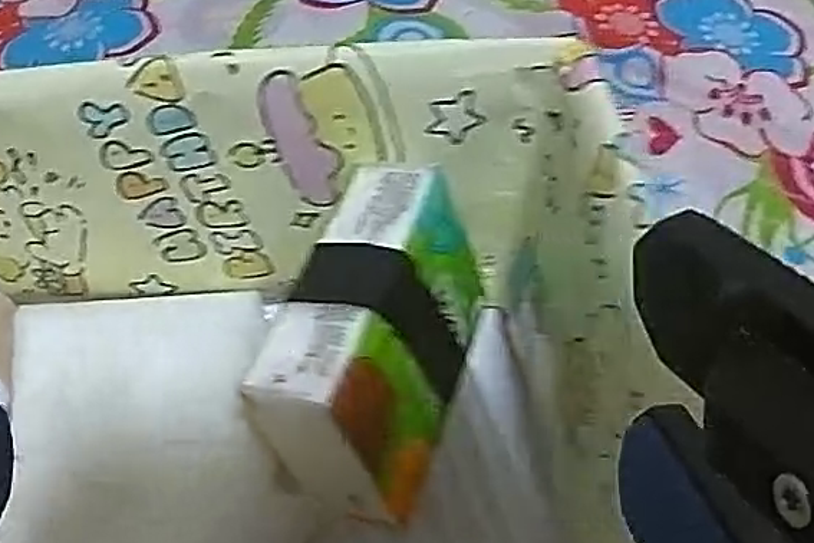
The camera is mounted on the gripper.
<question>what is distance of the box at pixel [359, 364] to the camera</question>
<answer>~0.176 m.</answer>
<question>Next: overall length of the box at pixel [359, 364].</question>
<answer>~0.083 m.</answer>
